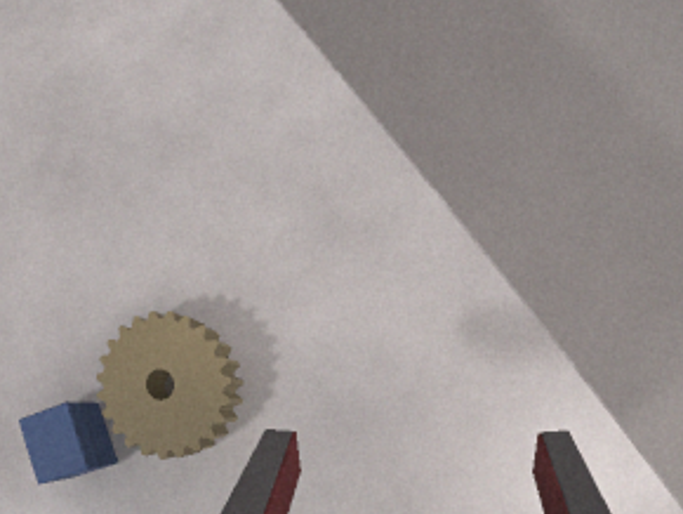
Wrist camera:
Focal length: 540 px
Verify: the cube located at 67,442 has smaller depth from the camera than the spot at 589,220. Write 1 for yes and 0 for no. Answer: 1
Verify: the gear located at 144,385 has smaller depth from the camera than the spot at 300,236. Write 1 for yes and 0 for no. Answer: 1
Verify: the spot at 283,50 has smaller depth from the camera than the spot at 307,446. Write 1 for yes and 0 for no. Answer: 0
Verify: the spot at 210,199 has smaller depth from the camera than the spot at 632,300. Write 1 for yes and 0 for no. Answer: 1
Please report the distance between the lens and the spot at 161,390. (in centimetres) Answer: 21.9 cm
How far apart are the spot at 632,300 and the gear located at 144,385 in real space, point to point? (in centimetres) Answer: 117.6 cm
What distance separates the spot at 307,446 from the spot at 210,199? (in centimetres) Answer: 11.8 cm
